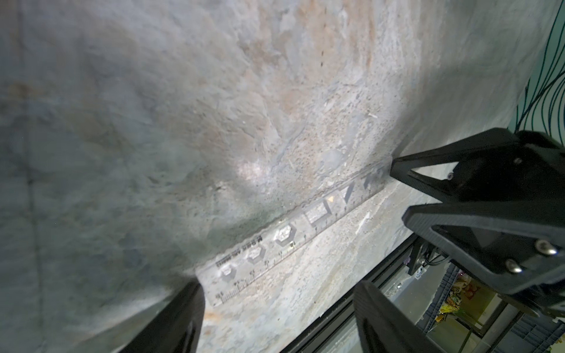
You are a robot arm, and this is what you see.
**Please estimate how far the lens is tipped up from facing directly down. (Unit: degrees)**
42 degrees

